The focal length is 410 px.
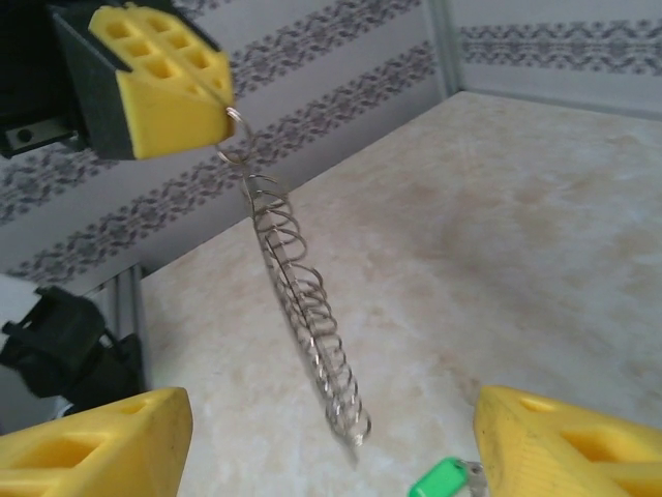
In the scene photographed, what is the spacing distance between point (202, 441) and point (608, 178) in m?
0.527

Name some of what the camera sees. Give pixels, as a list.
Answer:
- keyring (442, 478)

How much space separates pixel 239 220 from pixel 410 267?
426 millimetres

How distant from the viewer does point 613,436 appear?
6.9 cm

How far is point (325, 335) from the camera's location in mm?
427

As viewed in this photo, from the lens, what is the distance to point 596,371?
310 mm

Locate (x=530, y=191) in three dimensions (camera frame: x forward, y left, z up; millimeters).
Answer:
(501, -246, 77)

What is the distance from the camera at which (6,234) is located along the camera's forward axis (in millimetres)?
632

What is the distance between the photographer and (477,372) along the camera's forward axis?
1.135 ft

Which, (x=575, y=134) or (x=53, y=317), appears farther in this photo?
(x=575, y=134)

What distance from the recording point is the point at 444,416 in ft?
1.074

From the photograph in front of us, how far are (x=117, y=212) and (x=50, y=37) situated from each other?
58.6 cm

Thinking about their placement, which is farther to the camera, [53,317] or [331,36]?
[331,36]

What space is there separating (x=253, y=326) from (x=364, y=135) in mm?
501

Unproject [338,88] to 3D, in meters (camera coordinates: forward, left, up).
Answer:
(0.772, -0.014, 0.312)

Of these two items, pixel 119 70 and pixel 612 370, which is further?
pixel 612 370

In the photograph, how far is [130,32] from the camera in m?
0.158

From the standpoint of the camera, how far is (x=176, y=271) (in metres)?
0.668
